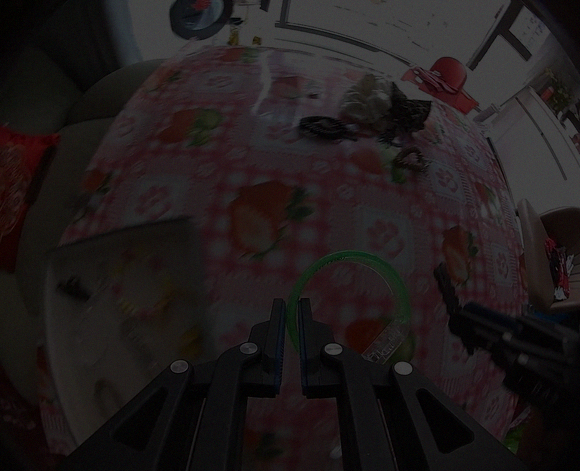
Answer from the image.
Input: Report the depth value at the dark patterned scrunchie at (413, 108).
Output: Approximately 28.1 centimeters.
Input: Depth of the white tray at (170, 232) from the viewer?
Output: Its depth is about 17.8 centimeters.
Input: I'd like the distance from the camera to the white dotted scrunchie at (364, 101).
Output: It's 26.8 centimeters away.
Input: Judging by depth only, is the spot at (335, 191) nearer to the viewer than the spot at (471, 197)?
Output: Yes.
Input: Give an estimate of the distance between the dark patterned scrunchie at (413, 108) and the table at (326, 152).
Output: Approximately 20.1 centimeters.
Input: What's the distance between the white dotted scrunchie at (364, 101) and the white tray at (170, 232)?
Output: It comes to 30.9 centimeters.
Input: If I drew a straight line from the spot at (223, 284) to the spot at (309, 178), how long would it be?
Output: 14.4 centimeters or so.
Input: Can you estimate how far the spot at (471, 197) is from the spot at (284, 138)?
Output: I get 31.5 centimeters.
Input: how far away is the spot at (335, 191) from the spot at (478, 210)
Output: approx 26.8 centimeters
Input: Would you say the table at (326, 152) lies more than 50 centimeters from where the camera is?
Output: No.
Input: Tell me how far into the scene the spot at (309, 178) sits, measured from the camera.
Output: Looks like 23.9 centimeters.
